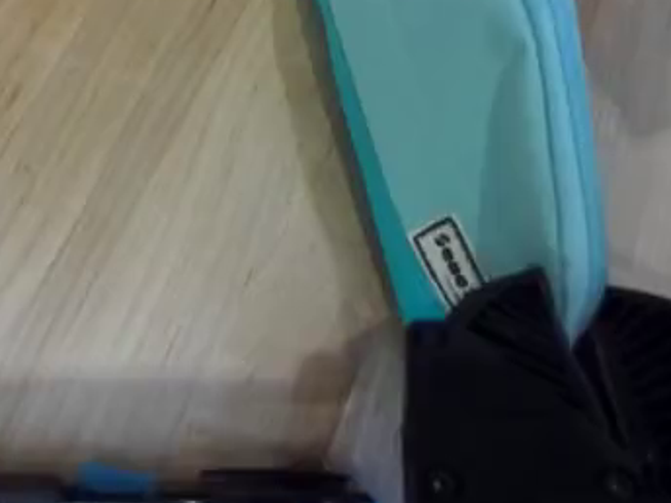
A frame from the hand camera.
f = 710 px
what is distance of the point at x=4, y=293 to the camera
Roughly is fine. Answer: 23 cm.
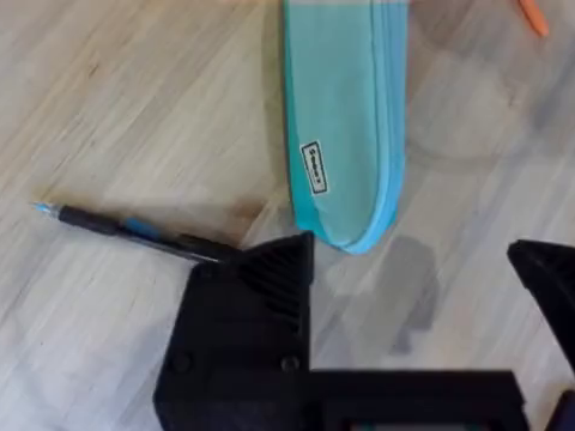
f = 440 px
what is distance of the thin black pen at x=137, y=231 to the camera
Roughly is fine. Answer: 29 cm.
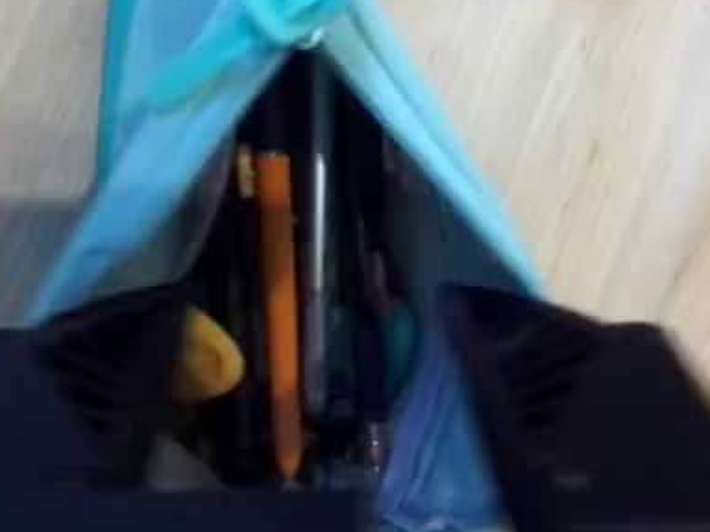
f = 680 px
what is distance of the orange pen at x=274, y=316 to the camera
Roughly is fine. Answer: 22 cm.
